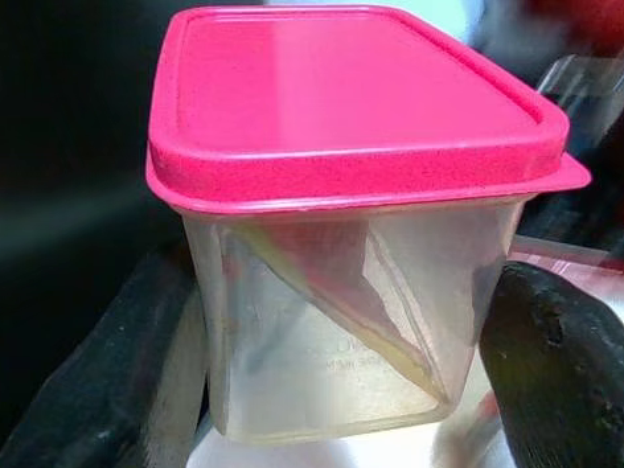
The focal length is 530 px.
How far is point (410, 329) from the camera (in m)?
0.097
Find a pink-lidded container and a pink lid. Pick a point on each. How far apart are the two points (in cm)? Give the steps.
Pink-lidded container: pixel (348, 163), depth ≈ 7.0 cm
Pink lid: pixel (336, 123), depth ≈ 7.8 cm
Gap in the image plane ≈ 0.7 cm
Depth gap = 7.8 - 7.0 = 0.8 cm
Straight-line distance = √(gap in the image plane² + depth gap²) = √(0.7² + 0.8²) = 1.1 cm
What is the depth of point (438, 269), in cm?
8.6
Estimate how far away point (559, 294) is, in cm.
7.8
